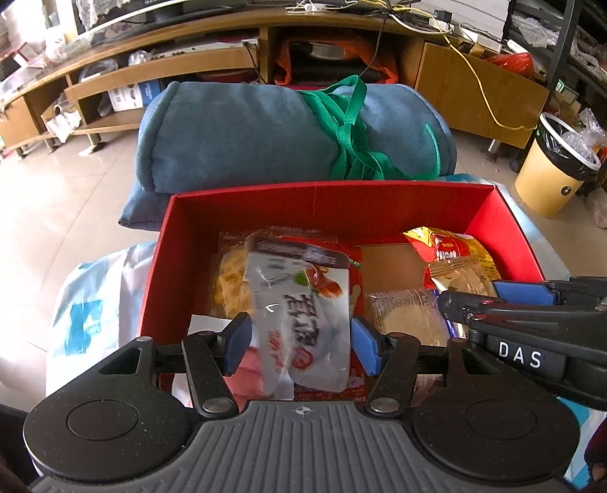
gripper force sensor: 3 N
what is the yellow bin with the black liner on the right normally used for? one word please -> trash
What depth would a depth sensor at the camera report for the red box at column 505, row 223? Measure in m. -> about 0.196 m
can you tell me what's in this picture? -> a black gripper is held over an open box of packaged snacks, with a rolled-up blue fabric bundle tied with green ribbon behind it.
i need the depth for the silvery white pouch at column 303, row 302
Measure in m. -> about 0.156 m
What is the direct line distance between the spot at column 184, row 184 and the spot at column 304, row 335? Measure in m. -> about 0.156 m
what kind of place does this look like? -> a cluttered room with a tiled floor
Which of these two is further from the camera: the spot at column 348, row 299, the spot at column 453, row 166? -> the spot at column 453, row 166
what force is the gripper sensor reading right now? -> the gripper force sensor reads 3 N.
